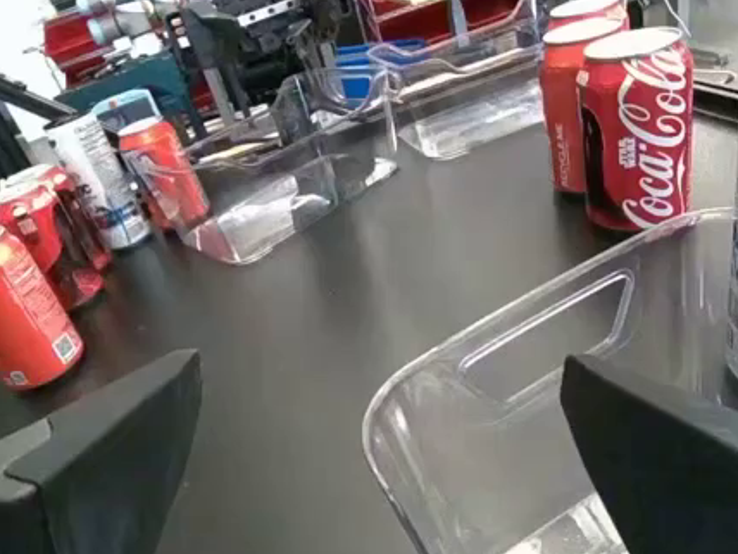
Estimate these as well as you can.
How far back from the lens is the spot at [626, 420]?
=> I'd say 3.4 inches.
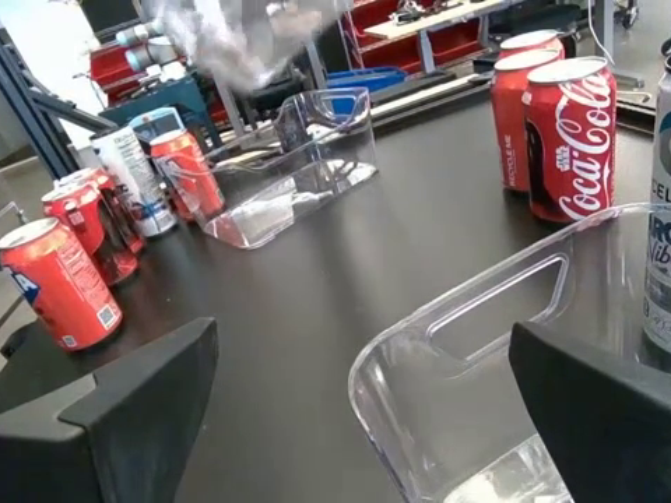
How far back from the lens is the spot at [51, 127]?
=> I'd say 25.3 inches.
